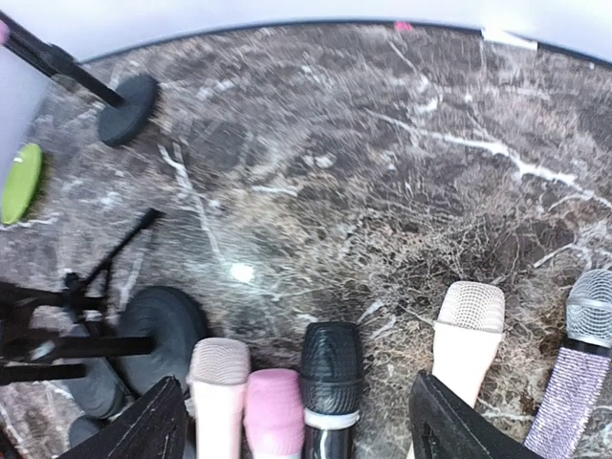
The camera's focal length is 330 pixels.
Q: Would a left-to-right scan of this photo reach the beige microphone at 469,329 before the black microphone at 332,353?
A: no
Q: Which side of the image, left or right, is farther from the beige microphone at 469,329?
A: left
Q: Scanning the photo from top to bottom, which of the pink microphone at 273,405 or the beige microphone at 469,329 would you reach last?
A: the pink microphone
